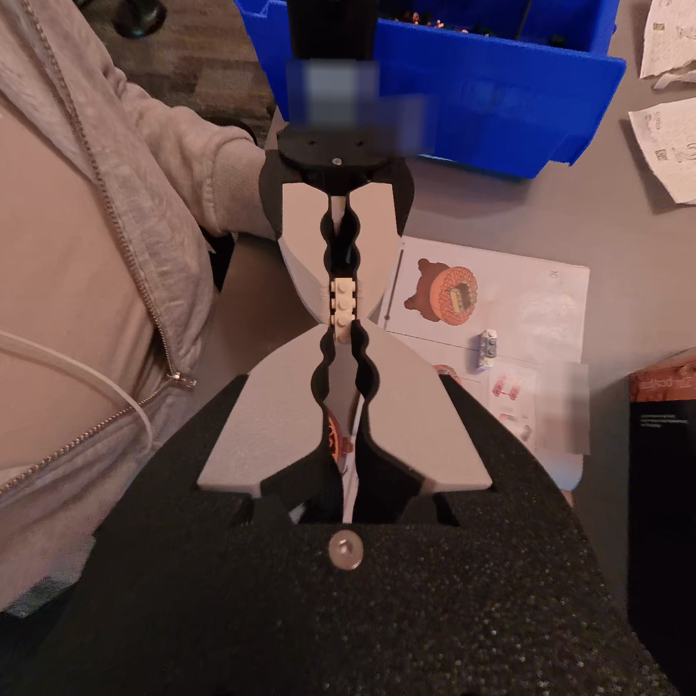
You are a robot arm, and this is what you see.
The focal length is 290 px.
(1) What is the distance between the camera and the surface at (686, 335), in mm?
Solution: It's roughly 248 mm from the lens.
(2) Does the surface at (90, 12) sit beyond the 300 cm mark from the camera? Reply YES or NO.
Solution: NO
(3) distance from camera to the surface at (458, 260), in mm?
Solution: Estimated at 275 mm.
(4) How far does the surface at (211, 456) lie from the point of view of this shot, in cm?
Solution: Close to 6.9 cm.
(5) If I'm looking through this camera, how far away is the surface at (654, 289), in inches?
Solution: Maybe 10.1 in.
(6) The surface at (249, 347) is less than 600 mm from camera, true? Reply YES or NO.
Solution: YES
